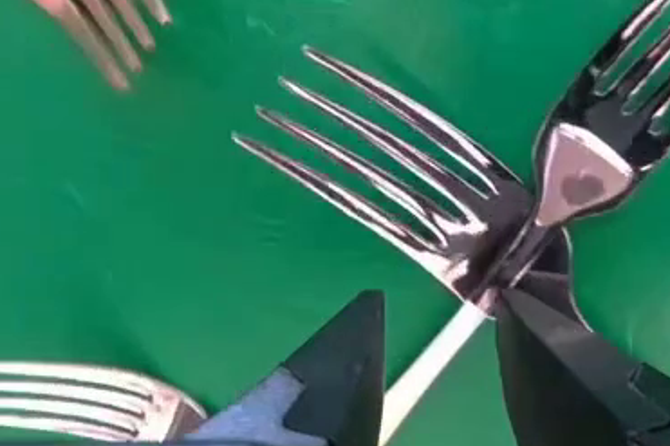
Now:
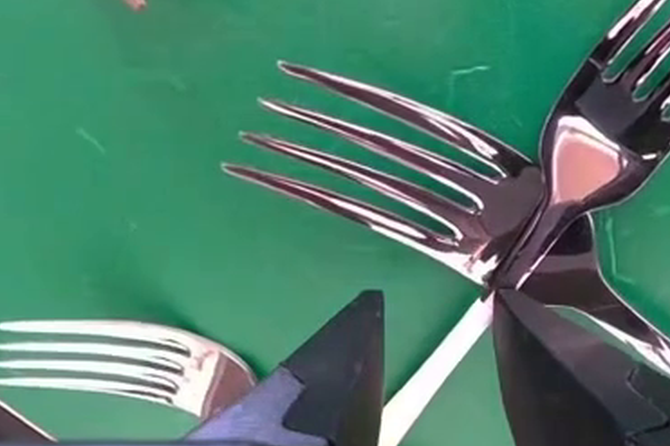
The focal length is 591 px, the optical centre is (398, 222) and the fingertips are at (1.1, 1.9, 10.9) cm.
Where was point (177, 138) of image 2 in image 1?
[157, 193]
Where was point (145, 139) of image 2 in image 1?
[126, 195]
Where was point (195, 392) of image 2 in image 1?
[155, 434]
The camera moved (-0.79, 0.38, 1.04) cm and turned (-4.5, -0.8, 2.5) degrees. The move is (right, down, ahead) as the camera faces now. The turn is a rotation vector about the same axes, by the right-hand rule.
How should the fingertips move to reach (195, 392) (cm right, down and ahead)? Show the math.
In image 1: (155, 434)
Lens distortion: small, but the shift is too small to rely on once the turn is undone
Estimated depth ≈ 13.6 cm
Right of the camera = (x − centre x) × depth ÷ focal length = (195 − 398) × 13.6 ÷ 591 = -4.7 cm
Down from the camera = (y − centre y) × depth ÷ focal length = (392 − 222) × 13.6 ÷ 591 = 3.9 cm
From the fingertips = (right, down, depth) − fingertips = (-4.7, 3.9, 13.6) − (1.1, 1.9, 10.9) = (-5.8, 2.0, 2.7) cm
Would the fingertips close on that exact spot? no
